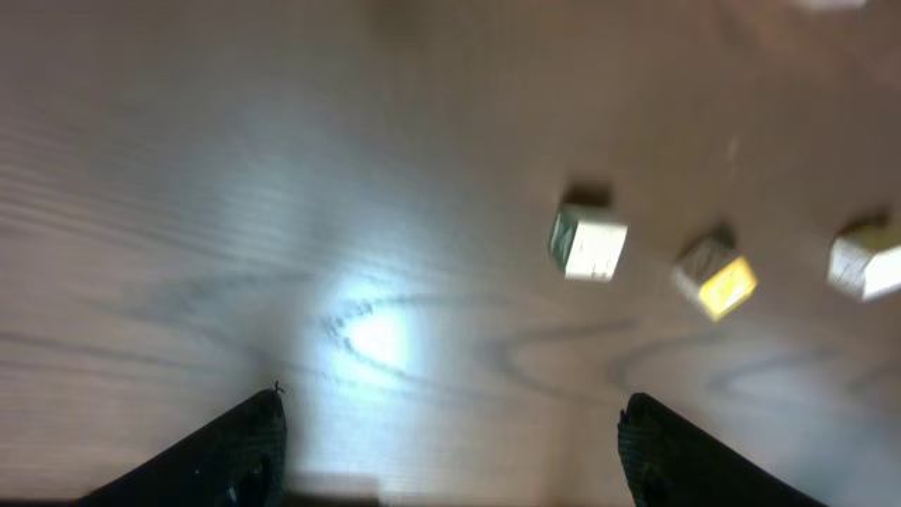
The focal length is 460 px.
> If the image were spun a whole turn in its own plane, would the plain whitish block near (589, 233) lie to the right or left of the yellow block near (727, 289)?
left
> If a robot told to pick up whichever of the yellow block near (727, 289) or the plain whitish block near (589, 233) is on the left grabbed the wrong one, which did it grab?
the yellow block
